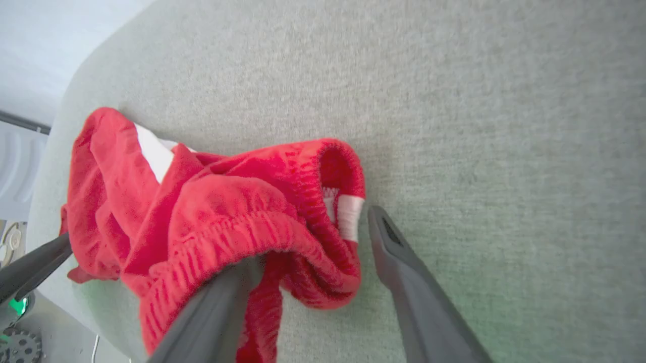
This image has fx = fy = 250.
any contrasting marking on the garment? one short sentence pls Yes, it has white stripe-like bands on it.
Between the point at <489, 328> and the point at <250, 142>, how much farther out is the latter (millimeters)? 67mm
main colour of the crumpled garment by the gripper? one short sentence The garment is mainly red.
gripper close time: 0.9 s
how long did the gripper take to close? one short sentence The gripper took 0.9 s to close.
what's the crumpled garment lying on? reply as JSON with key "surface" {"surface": "grey fabric-covered surface"}
